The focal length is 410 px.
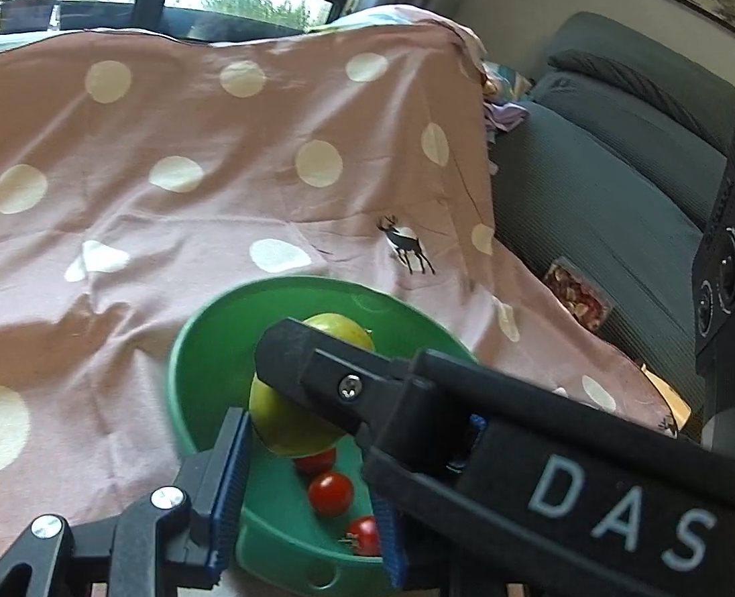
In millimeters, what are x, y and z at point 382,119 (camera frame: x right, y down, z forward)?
(28, -267, 575)

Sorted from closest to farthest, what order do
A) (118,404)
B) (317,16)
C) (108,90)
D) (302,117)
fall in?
(118,404), (108,90), (302,117), (317,16)

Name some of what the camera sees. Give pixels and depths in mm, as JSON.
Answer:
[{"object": "apple", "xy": [291, 423], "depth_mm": 106}, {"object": "bowl", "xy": [204, 363], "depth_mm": 232}]

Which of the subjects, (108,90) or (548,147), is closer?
(108,90)

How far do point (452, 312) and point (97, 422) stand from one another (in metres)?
0.412

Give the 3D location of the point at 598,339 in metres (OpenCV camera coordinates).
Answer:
(0.367, 0.058, 0.574)

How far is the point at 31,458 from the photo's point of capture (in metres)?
0.172

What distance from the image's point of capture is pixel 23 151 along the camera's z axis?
13.23 inches

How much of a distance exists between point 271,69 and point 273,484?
1.860 feet

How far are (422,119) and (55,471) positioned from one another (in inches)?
24.38

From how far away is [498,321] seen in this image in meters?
0.513

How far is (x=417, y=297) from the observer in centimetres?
49.9

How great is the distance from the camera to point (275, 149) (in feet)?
1.763

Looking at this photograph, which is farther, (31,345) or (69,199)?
(69,199)

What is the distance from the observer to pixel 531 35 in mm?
1022

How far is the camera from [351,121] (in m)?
0.569

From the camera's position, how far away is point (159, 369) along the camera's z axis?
240 millimetres

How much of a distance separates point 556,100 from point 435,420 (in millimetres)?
1022
